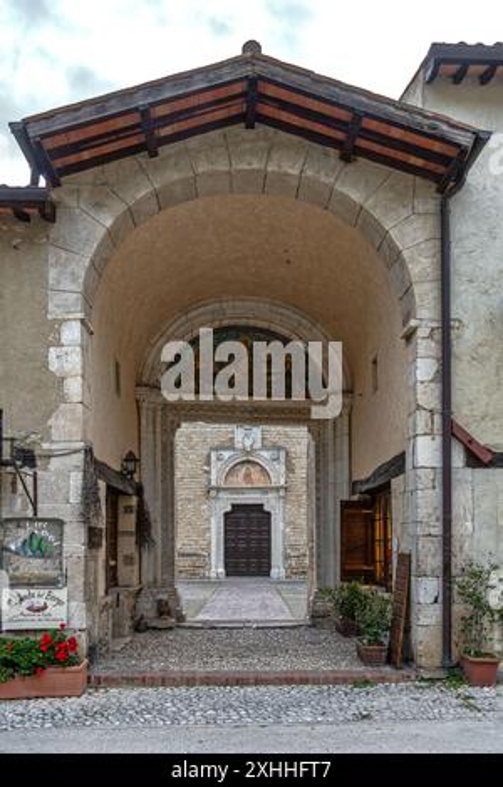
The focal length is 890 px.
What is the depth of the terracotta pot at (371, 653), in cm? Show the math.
Endpoints: (356, 653), (386, 653)
Real size ≈ 30.4 cm
Apparent size = 386 − 356 = 30 px
Depth = focal length × real size / apparent size = 890 × 30.4 / 30 = 901.9 cm
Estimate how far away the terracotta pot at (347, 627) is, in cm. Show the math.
Endpoints: (335, 627), (357, 627)
Real size ≈ 29.2 cm
Apparent size = 357 − 335 = 22 px
Depth = focal length × real size / apparent size = 890 × 29.2 / 22 = 1181.3 cm
